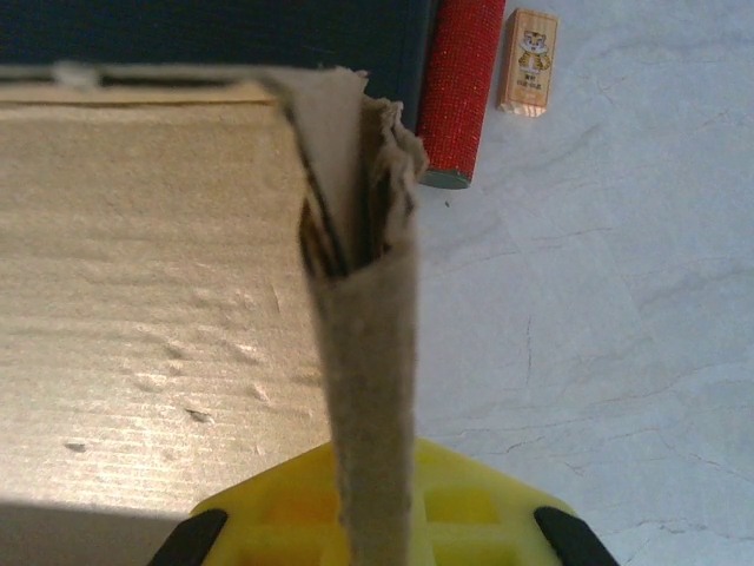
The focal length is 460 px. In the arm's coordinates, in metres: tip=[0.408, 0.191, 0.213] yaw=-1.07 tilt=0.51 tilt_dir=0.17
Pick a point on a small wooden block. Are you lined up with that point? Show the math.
Small wooden block: pixel (530, 30)
Going straight down, the gripper lands at: (321, 350)
Gap right in the image ≈ 0.131 m
Gap up in the image ≈ 0.197 m
Image right, in the arm's axes = (cos(yaw), sin(yaw)) = (cos(-1.07), sin(-1.07)) = (0.480, -0.877)
Image up, in the arm's axes = (-sin(yaw), cos(yaw)) = (0.877, 0.480)
Move = gap right * image right + gap up * image up = 0.131 * (0.480, -0.877) + 0.197 * (0.877, 0.480) = (0.236, -0.020) m
Target = tip + move = (0.408, 0.191) + (0.236, -0.020) = (0.644, 0.171) m
Distance to move = sqrt(0.236^2 + (-0.020)^2) = 0.237 m
Lined up (within 0.02 m)? 0.237 >= 0.02, so no
